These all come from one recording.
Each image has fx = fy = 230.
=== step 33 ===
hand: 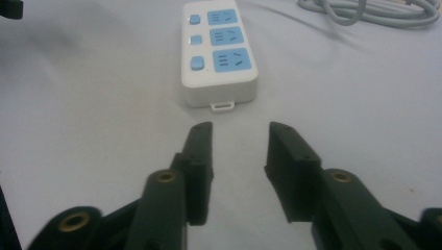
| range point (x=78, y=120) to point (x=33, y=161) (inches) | 2.0 |
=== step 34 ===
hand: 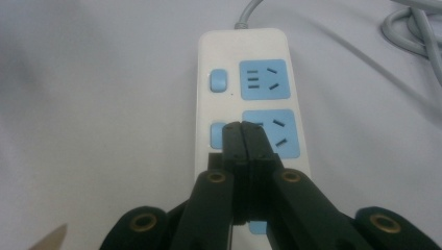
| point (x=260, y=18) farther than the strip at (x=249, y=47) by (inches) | 2.0 |
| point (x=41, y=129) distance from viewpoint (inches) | 7.4 |
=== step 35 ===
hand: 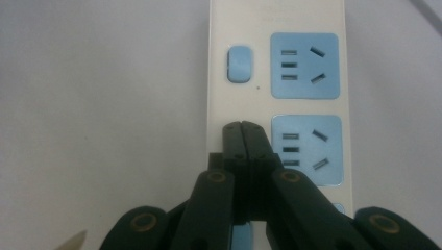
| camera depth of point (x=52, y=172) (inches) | 5.5 |
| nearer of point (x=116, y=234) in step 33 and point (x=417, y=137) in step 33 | point (x=116, y=234) in step 33 |
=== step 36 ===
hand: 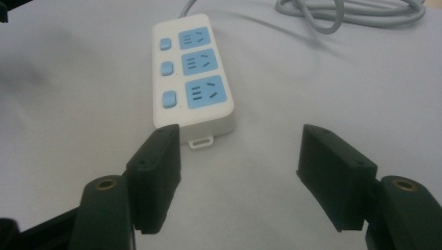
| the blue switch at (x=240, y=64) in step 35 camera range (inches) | 4.4 |
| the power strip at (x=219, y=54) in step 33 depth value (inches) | 8.9 |
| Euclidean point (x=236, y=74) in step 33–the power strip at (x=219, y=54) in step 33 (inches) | 1.3 |
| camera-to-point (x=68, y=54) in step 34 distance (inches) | 8.6 |
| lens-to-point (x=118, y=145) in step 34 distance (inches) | 7.1 |
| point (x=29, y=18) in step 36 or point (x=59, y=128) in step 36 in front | point (x=59, y=128) in step 36 |
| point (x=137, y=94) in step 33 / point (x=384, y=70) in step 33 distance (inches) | 10.5 |
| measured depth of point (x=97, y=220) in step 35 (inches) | 5.4 |
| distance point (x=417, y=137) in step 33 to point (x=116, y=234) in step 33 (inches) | 9.3 |
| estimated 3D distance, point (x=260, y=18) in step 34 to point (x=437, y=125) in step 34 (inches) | 6.9 |
